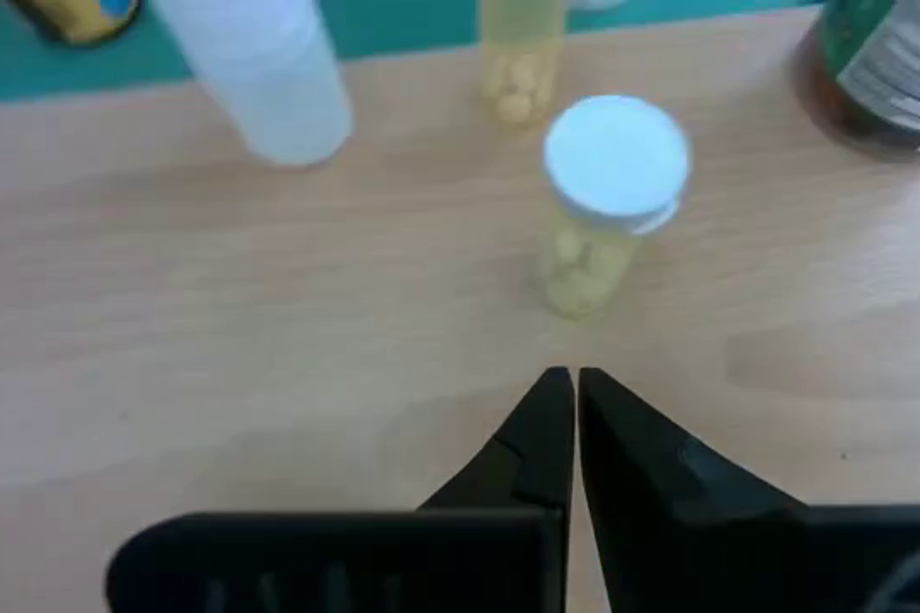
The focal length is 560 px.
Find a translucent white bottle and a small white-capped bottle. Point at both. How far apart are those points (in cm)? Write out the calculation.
Translucent white bottle: at (254, 43), depth ≈ 12.2 cm
Small white-capped bottle: at (617, 154), depth ≈ 10.1 cm
Gap in the image plane ≈ 8.3 cm
Depth gap = 12.2 - 10.1 = 2.1 cm
Total distance = √(gap in the image plane² + depth gap²) = √(8.3² + 2.1²) = 8.6 cm
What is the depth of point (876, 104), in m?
0.16
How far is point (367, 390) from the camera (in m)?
0.14
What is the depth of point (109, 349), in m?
0.14
